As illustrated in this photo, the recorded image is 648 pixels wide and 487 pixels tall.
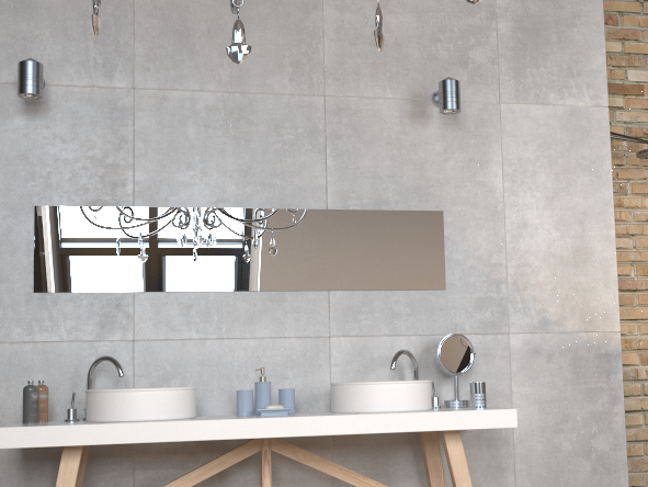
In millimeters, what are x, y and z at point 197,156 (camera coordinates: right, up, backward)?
(-567, 392, -4467)

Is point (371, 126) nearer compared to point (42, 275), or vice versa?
point (42, 275)

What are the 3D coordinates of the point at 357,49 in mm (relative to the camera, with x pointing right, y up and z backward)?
(164, 920, -4661)

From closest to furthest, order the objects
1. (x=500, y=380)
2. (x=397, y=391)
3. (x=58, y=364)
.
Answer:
(x=397, y=391)
(x=58, y=364)
(x=500, y=380)

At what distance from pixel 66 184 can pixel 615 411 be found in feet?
9.06

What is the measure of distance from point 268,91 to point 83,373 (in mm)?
1513

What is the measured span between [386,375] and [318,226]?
29.7 inches

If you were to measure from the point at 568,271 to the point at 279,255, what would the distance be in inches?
55.6

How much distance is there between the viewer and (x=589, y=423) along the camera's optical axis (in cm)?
458

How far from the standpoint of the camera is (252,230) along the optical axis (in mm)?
4453

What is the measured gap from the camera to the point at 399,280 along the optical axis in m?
4.53

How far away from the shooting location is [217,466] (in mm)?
4018

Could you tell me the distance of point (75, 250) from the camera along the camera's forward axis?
432 cm

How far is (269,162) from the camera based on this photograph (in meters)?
4.51

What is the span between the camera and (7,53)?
173 inches

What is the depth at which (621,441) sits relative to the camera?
15.1 feet

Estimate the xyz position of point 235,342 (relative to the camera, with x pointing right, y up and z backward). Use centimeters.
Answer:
(-39, -44, -437)

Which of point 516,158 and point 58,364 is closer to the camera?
point 58,364

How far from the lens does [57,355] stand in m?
4.25

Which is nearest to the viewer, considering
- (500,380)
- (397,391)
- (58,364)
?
(397,391)

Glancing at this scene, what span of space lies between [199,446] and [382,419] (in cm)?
91

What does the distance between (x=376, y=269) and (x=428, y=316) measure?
33 cm
